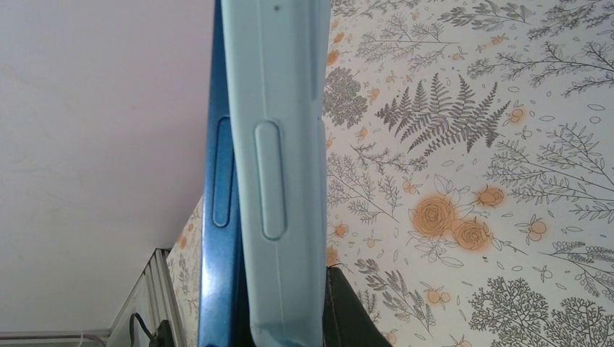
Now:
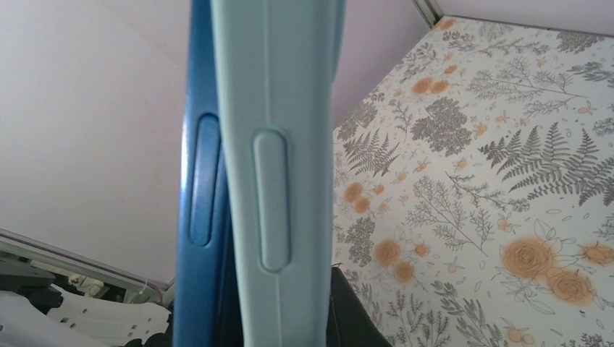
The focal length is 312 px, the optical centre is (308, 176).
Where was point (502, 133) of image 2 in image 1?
[393, 93]
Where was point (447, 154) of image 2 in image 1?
[349, 125]
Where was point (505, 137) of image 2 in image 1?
[396, 97]
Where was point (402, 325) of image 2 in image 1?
hidden
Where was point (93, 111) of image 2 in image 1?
out of view
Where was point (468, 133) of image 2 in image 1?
[364, 100]
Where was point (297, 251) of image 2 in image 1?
moved
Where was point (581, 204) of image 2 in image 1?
[468, 150]
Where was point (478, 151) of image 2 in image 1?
[375, 116]
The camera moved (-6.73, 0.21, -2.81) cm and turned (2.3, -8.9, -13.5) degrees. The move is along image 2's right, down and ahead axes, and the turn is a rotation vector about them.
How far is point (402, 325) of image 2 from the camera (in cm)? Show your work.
Match in image 1: hidden, so can't triangulate
Depth ≈ 37.4 cm
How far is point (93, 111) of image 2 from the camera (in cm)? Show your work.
Match in image 1: out of view, so can't triangulate
Depth ≈ 62.4 cm
